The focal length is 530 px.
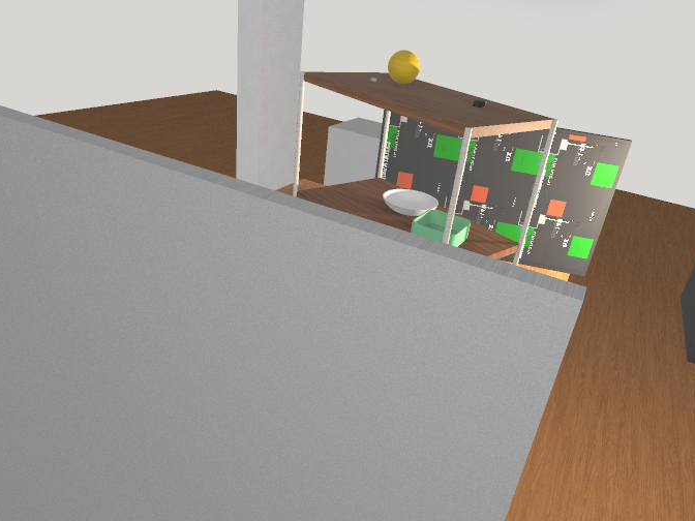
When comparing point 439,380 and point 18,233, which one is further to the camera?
point 18,233

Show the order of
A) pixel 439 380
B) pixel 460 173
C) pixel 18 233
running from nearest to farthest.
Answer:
pixel 439 380 → pixel 18 233 → pixel 460 173

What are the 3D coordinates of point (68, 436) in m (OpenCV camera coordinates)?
(-0.337, 0.214, 0.671)

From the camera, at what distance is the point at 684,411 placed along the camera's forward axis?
2139 mm

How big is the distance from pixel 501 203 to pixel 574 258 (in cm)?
22.5

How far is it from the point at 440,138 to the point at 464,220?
0.963ft

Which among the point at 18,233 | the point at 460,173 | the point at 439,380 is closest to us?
the point at 439,380

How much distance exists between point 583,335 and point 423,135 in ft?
6.07

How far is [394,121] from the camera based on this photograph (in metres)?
1.19

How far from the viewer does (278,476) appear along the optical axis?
1.649 feet

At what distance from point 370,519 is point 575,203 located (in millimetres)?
938

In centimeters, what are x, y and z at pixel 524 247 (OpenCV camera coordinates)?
(42.7, -3.2, 124.6)

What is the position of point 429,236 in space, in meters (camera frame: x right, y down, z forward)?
(0.145, -0.043, 0.918)

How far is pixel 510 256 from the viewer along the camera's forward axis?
4.151 ft

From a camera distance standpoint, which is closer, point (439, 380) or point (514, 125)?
point (439, 380)

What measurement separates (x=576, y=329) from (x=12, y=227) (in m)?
2.59

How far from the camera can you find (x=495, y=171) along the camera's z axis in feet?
3.89

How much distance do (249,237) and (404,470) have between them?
222 millimetres

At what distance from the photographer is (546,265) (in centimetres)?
125.3

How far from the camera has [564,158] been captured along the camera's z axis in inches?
44.81

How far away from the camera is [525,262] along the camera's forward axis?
49.69 inches

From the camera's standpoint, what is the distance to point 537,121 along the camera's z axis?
83.1cm
